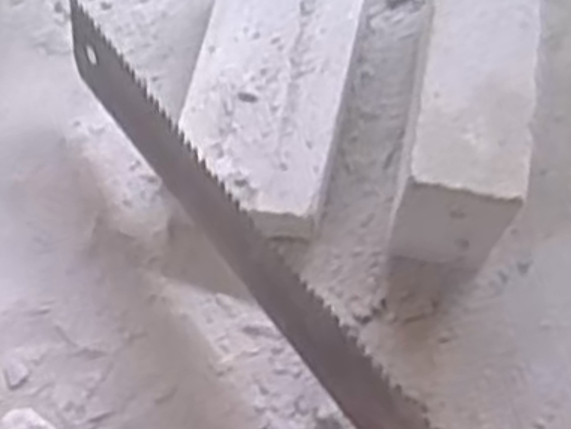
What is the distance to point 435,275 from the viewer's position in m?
0.64

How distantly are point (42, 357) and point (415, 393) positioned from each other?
0.23 metres

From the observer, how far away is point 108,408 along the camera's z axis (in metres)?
0.61

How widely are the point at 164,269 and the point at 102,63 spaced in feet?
0.44

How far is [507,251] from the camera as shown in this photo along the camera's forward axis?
65.1 cm

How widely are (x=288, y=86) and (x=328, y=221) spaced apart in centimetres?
9.1

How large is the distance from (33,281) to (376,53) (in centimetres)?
28.4

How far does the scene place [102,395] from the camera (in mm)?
610

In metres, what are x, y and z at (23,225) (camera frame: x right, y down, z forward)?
(-0.173, 0.007, 0.666)

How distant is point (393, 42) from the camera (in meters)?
0.73

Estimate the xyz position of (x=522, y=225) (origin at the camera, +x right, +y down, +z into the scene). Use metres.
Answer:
(0.151, 0.008, 0.662)

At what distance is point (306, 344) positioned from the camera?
21.54 inches

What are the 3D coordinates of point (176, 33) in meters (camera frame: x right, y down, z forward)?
(-0.079, -0.129, 0.738)

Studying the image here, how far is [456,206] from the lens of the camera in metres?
0.58

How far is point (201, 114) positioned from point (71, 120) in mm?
103

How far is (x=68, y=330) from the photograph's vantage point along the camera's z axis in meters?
0.63

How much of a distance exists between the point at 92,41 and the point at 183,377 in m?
0.22

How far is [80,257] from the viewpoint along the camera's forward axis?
654 millimetres
